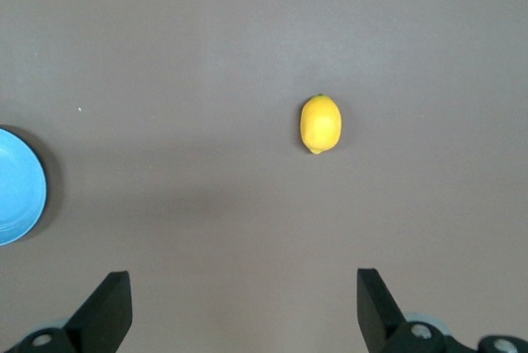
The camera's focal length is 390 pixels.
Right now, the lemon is 42.6 centimeters from the gripper tips.
